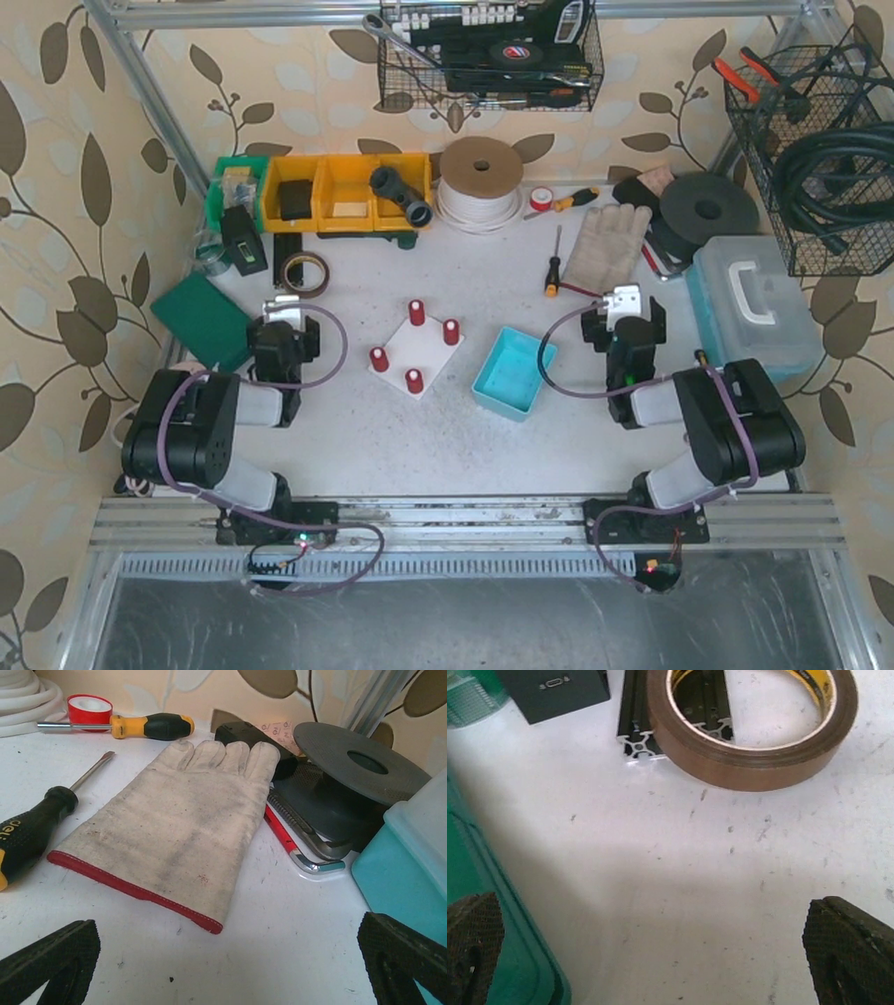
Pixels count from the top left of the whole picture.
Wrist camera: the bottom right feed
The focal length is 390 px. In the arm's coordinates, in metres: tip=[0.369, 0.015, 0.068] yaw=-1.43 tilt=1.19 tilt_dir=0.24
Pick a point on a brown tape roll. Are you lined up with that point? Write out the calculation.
Brown tape roll: at (752, 705)
Where the gripper would land, going straight down: (698, 984)
Error right in the image ≈ 0.042 m
Error up in the image ≈ 0.139 m
Image right, in the arm's axes = (cos(yaw), sin(yaw)) = (cos(-1.43), sin(-1.43)) = (0.140, -0.990)
Image up, in the arm's axes = (-sin(yaw), cos(yaw)) = (0.990, 0.140)
Move = error right × image right + error up × image up = 0.042 × (0.140, -0.990) + 0.139 × (0.990, 0.140) = (0.143, -0.022) m
New position = tip + move = (0.369, 0.015) + (0.143, -0.022) = (0.512, -0.007) m
Length of the move = √(0.143² + (-0.022)²) = 0.145 m
Lined up (within 0.02 m)? 0.145 ≥ 0.02, so no
